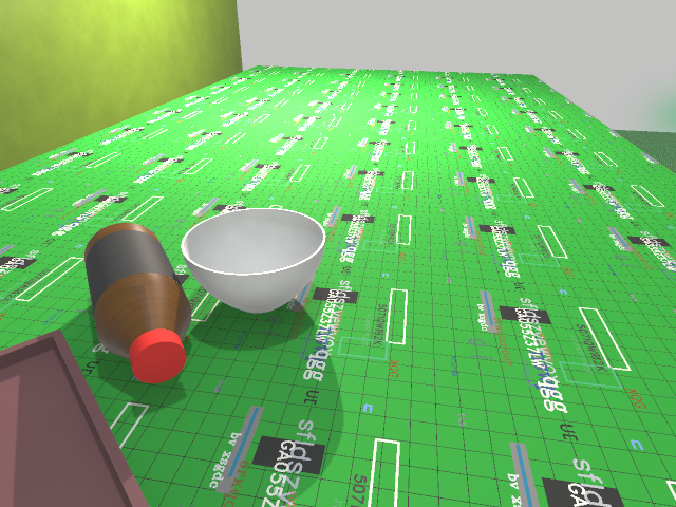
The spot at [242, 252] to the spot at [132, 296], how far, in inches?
4.9 inches
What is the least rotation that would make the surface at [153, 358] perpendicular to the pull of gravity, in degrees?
90 deg
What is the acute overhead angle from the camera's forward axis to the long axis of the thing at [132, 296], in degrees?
30 deg
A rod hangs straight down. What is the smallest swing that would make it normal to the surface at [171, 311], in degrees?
55 deg
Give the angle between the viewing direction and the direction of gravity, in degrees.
60 deg
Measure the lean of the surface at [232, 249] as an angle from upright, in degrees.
32 deg
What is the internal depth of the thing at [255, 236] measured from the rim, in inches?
2.1 inches
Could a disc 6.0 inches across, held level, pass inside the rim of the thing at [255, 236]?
no
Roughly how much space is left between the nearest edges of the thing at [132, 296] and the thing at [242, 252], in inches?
0.4 inches
